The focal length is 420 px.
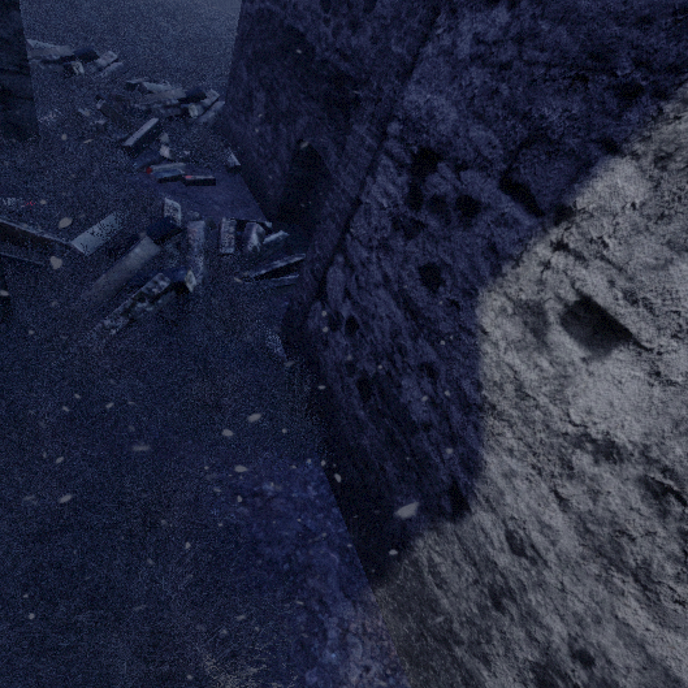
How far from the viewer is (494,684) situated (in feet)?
6.88

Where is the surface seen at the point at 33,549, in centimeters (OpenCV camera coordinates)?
(-163, 108, 209)

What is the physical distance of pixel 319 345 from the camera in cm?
365

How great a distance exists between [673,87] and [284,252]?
5.04m

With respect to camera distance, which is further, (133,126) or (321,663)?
(133,126)

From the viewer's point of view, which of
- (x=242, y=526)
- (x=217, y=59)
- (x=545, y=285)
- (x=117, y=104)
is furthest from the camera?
(x=217, y=59)

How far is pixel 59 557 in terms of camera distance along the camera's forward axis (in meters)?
2.31

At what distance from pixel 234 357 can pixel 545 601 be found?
3082 mm

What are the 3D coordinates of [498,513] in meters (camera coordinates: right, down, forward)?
(0.77, 0.84, 2.08)

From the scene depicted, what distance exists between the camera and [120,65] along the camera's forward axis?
7.89 m

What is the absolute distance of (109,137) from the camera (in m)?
6.05

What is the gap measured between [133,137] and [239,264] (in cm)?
297

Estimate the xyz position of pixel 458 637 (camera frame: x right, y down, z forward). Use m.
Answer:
(0.63, 1.64, 2.30)

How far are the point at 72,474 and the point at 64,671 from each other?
1.00 metres

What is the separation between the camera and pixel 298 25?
5404 mm

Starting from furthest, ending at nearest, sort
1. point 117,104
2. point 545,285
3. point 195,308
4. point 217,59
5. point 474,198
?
1. point 217,59
2. point 117,104
3. point 195,308
4. point 474,198
5. point 545,285

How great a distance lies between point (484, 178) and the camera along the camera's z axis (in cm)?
215

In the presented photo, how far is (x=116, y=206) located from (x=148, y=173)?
5.98 feet

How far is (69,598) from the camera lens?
208cm

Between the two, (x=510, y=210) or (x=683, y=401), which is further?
(x=510, y=210)

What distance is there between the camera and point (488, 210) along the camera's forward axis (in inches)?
83.9

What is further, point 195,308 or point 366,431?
point 195,308

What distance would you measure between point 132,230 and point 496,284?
3.98 m
